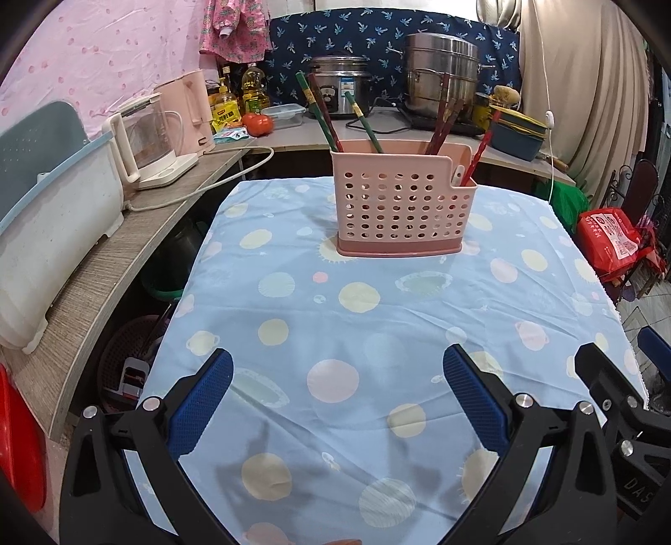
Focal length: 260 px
Q: please estimate depth for the spot at pixel (x=479, y=410)
a. 5.1 centimeters
b. 7.2 centimeters
A: b
Q: Camera distance of the spot at pixel (x=234, y=294)?
a. 31.4 centimeters
b. 19.4 centimeters
c. 50.9 centimeters
A: a
Q: Could you work out the distance between the spot at pixel (x=456, y=364) and the spot at pixel (x=479, y=410)?
a. 4.4 centimeters
b. 2.6 centimeters
A: b
Q: From this vantage point, how far off is the spot at pixel (x=165, y=301)?
a. 54.7 centimeters
b. 12.3 centimeters
c. 26.0 centimeters
A: a
Q: From the camera, how far is the spot at pixel (x=514, y=140)?
a. 31.9 centimeters
b. 17.1 centimeters
c. 59.5 centimeters
A: c
Q: Let me know the depth of the spot at pixel (x=461, y=203).
a. 19.3 centimeters
b. 29.7 centimeters
c. 12.5 centimeters
A: b
